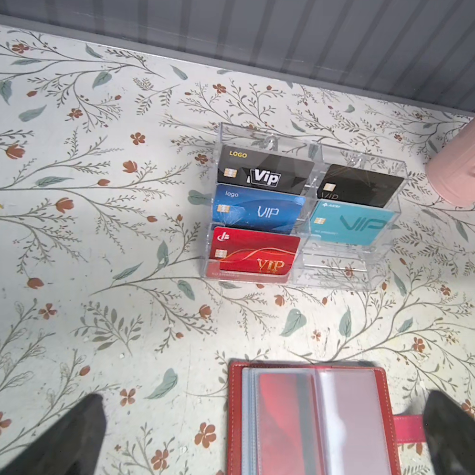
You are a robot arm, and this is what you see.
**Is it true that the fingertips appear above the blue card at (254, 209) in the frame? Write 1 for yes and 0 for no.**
0.

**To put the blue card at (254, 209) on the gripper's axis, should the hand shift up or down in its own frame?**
For pointing at the blue card at (254, 209), the required vertical shift in the gripper frame is down.

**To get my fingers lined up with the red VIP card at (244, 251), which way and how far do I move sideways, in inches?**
Maybe 0.6 in to the left.

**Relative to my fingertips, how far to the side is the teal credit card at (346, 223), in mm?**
For the teal credit card at (346, 223): 91 mm to the right.

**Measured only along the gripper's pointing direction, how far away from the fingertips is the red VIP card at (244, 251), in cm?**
20.7 cm from the fingertips.

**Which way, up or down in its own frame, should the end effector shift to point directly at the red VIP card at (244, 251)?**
In gripper coordinates, pointing straight at the red VIP card at (244, 251) requires the gripper to move down.

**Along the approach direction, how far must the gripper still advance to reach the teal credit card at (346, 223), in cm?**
That'd be 24.0 cm.

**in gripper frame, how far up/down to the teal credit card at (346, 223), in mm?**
The gripper's vertical error to the teal credit card at (346, 223), expressed in its own frame, is 60 mm down.

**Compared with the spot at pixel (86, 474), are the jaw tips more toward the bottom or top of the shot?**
The jaw tips are closer to the top edge than the spot at pixel (86, 474).

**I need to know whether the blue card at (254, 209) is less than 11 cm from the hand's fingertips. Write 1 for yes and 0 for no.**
0

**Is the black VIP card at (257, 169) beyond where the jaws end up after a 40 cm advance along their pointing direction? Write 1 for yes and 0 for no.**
0

